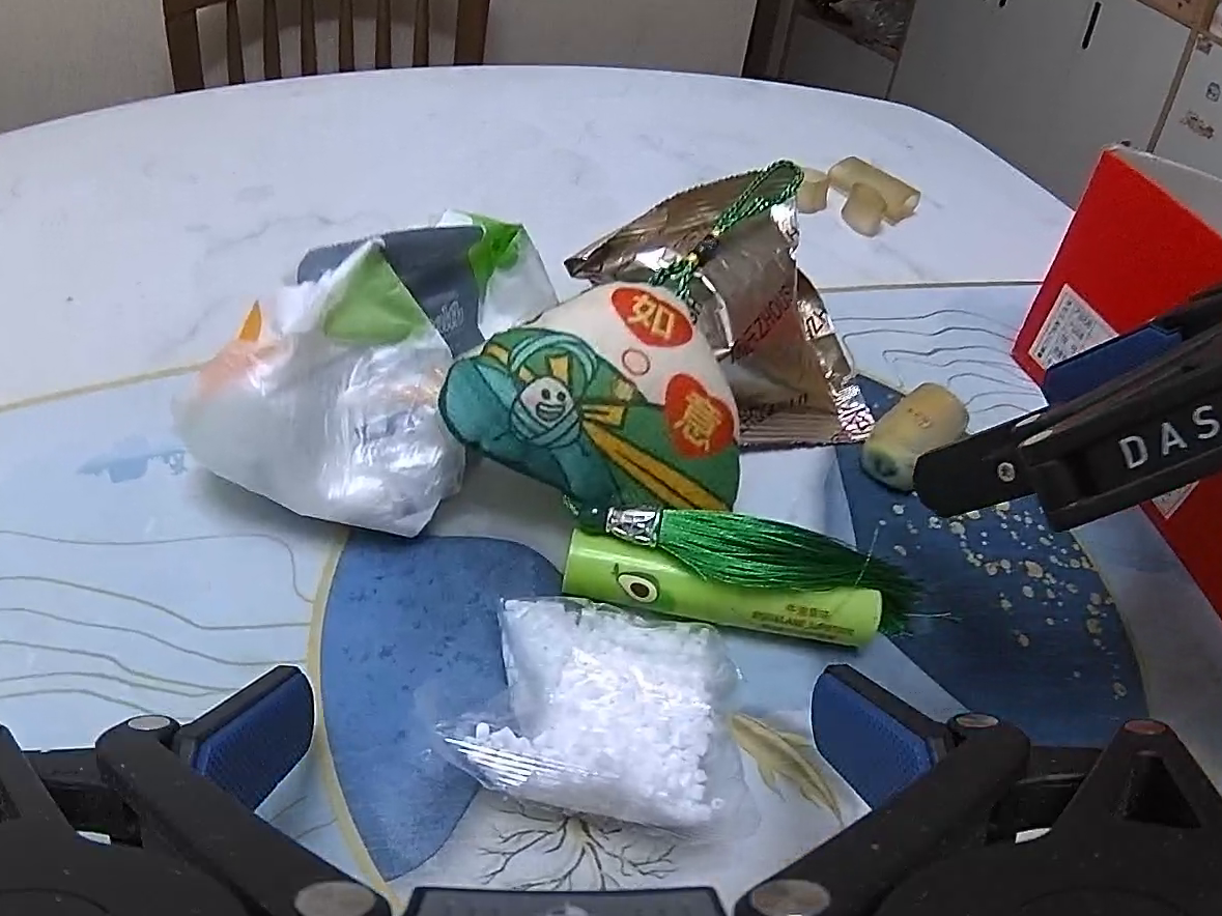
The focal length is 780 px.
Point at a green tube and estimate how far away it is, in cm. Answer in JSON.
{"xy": [603, 571], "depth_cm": 18.4}
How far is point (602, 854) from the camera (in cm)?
15.0
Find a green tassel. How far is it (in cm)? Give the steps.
Pixel: (725, 547)
Opposite edges: (737, 586), (757, 517)
Span in pixels = sqrt((757 - 737)**2 + (586 - 517)**2) = 72 px
Actual span ~ 1.8 cm
Distance = focal length * actual span / span in pixels = 780 * 1.8 / 72 = 19.5 cm
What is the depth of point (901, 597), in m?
0.20
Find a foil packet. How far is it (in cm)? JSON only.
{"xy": [770, 332], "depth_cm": 22.8}
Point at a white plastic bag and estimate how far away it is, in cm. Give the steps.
Pixel: (315, 411)
Opposite edges: (257, 305), (408, 534)
Span in pixels = sqrt((408 - 257)**2 + (534 - 305)**2) = 274 px
Actual span ~ 6.9 cm
Distance = focal length * actual span / span in pixels = 780 * 6.9 / 274 = 19.6 cm
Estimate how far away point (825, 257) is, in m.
0.34
